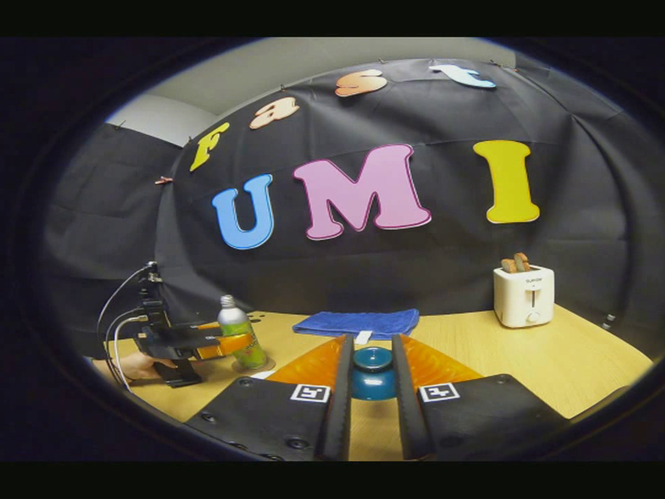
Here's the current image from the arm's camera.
**the depth at pixel 521,168? Measure in centimeters.**
The depth of pixel 521,168 is 31.1 cm.

**Measure how far pixel 334,195 and pixel 257,380 are from each other. Measure in centimeters.**
The distance of pixel 334,195 from pixel 257,380 is about 55.4 cm.

**Quick one: depth of pixel 334,195? Measure in centimeters.**
Pixel 334,195 lies at roughly 57.1 cm from the camera.

